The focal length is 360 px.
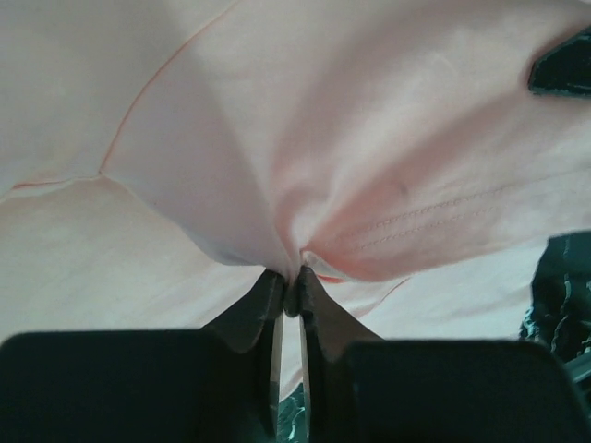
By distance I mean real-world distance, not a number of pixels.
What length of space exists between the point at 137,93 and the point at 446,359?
0.160m

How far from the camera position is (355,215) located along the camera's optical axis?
155mm

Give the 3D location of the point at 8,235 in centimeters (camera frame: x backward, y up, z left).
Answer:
(-16.3, -0.5, 13.2)

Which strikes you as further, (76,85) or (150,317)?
(150,317)

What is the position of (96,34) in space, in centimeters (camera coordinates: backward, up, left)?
(-13.8, 7.4, 7.8)

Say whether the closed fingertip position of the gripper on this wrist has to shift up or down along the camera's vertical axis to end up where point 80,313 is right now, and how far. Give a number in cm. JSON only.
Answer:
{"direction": "down", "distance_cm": 2.8}

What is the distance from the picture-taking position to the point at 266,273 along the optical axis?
0.130 metres

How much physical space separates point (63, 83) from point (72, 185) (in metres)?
0.044

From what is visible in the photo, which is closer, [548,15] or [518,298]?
[548,15]

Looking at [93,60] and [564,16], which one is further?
[564,16]

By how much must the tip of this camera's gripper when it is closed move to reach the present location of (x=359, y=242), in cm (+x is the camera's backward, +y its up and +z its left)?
(-0.3, 1.2, -2.8)

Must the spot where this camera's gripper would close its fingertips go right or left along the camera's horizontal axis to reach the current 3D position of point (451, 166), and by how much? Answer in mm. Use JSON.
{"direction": "right", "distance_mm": 72}

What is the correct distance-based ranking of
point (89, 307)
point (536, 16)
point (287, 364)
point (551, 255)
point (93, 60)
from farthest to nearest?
point (551, 255) → point (287, 364) → point (89, 307) → point (536, 16) → point (93, 60)

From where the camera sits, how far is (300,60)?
159mm

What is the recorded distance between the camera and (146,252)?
0.612 feet

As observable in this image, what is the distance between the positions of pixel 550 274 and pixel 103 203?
344 millimetres

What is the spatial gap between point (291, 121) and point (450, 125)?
0.080m

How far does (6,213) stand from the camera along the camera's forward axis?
0.159m

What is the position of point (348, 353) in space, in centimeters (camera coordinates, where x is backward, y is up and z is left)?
(-4.0, -1.4, -0.6)

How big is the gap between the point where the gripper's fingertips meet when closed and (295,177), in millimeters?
50

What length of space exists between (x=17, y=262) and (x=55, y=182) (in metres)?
0.047

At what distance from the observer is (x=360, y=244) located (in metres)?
0.152

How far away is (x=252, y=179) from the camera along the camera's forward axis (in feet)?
0.572

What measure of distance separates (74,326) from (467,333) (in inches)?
11.54

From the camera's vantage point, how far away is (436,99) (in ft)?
0.574

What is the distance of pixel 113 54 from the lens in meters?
0.142

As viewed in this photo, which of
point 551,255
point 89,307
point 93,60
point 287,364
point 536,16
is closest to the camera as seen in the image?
point 93,60
